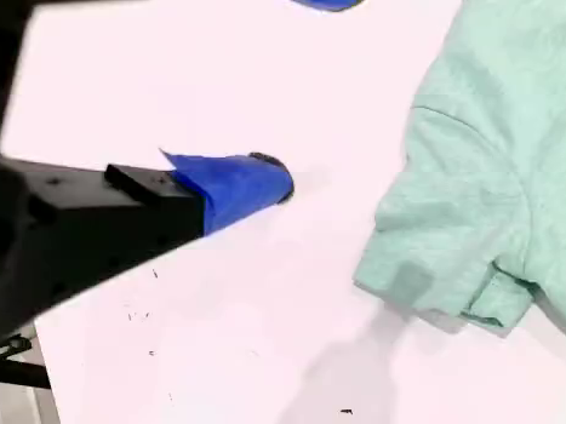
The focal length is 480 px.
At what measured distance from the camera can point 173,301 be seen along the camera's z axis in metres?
0.242

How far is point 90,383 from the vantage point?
266mm

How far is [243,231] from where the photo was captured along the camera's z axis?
0.735 feet

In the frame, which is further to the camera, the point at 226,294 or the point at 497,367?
the point at 226,294

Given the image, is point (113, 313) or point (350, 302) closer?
point (350, 302)

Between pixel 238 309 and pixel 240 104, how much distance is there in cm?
10.4

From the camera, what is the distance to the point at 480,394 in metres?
0.142

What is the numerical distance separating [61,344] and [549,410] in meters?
0.267

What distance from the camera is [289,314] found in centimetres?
19.7

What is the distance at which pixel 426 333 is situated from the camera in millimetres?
157

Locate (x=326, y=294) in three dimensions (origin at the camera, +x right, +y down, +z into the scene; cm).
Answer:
(1.7, 3.3, 18.7)

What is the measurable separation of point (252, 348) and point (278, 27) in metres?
0.158

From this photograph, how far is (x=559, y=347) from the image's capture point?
13.0 centimetres

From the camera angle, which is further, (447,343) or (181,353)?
(181,353)

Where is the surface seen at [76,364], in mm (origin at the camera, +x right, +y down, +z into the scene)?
(-117, 87, 278)

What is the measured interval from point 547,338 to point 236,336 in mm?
126

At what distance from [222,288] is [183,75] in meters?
0.135

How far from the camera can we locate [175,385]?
227mm

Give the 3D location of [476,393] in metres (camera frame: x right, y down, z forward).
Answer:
(0.060, 0.056, 0.142)

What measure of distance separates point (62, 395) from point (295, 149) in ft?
0.652

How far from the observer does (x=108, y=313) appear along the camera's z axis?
0.272 meters
